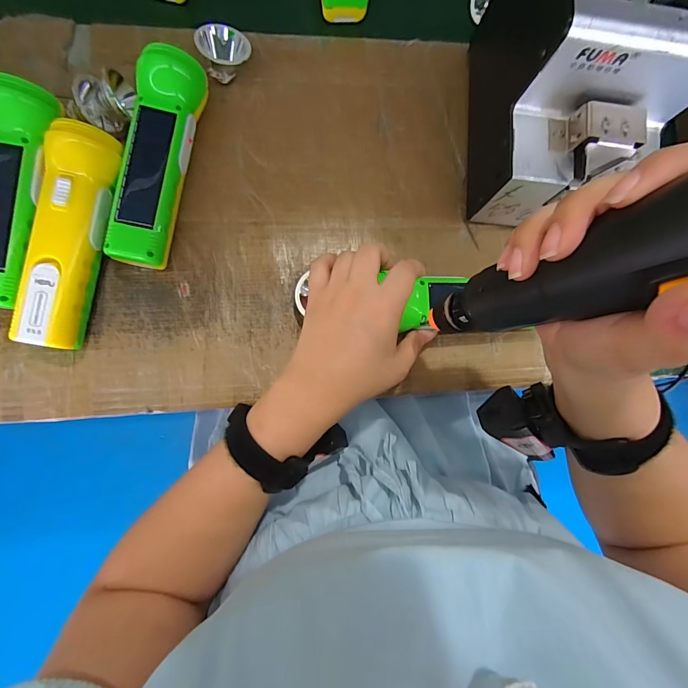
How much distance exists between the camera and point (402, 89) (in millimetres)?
364

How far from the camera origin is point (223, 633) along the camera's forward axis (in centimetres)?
16.3

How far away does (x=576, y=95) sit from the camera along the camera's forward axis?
0.279 m

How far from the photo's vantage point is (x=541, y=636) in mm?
163

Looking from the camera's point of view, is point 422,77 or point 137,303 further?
point 422,77

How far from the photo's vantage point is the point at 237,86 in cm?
34.5

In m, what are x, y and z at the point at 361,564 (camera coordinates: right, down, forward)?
(0.008, 0.103, 0.180)

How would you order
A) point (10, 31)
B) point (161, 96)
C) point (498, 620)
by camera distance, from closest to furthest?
1. point (498, 620)
2. point (161, 96)
3. point (10, 31)

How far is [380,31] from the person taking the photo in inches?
18.37

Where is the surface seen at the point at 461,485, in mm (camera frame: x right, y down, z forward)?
(94, 113, 308)

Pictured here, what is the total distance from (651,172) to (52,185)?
1.169 feet

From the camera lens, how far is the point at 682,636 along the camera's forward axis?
0.541 feet

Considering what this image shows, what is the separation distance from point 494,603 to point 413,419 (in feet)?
0.743

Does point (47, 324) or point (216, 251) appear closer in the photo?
point (47, 324)

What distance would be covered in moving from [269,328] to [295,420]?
9.9 cm

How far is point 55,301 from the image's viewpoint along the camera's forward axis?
277 millimetres

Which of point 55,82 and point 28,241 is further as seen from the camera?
point 55,82

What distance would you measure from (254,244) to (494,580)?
29.0cm

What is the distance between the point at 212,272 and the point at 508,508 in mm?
306

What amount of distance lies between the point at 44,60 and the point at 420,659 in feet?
1.617

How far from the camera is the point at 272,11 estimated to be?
448 millimetres

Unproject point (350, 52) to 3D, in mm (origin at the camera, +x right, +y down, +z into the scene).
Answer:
(6, -275, 364)

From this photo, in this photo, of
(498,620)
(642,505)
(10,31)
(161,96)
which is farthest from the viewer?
(10,31)
